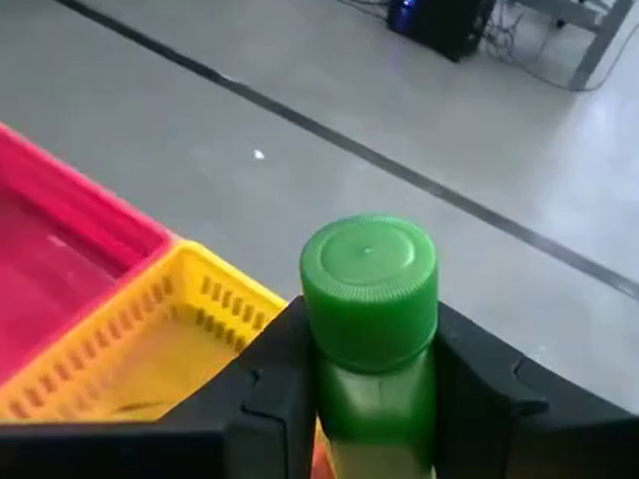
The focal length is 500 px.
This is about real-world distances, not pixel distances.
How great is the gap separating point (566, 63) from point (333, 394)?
3206 mm

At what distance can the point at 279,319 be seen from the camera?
0.301ft

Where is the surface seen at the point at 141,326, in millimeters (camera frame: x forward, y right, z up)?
(253, -90, -44)

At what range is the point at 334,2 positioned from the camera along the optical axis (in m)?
2.860

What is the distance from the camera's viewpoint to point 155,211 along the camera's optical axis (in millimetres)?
1549

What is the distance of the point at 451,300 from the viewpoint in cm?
148.9

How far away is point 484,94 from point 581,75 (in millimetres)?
683

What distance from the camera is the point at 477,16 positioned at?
94.31 inches

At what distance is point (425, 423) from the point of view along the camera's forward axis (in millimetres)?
83

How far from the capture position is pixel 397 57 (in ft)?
8.240

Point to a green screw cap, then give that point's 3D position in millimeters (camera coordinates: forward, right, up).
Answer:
[370,268], at (77, 8, -4)

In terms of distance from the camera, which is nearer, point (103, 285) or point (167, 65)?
point (103, 285)

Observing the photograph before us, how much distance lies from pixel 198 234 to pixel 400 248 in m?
1.482

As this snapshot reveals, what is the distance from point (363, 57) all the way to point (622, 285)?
1.555 metres

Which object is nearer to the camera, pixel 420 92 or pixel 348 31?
pixel 420 92

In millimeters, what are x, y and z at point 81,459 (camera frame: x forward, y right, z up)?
(35, -17, -16)

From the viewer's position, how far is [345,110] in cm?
209.2

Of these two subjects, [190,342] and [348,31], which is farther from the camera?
[348,31]
